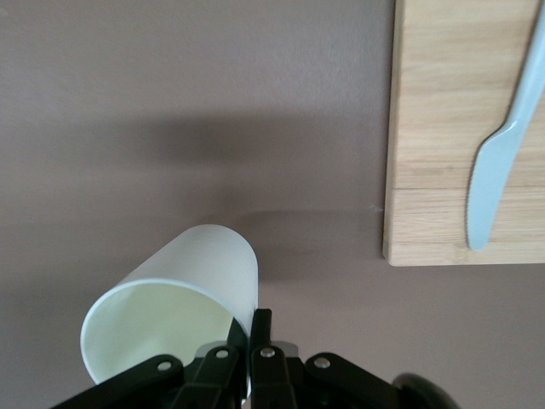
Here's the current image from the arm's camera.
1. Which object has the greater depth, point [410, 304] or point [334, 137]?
point [410, 304]
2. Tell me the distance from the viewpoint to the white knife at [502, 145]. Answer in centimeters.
19.7
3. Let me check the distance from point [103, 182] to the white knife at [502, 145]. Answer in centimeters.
25.8
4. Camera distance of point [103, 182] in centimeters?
22.6
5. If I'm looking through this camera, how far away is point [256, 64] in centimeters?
20.1
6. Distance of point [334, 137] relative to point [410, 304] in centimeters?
14.0
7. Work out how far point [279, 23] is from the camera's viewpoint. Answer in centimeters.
19.4
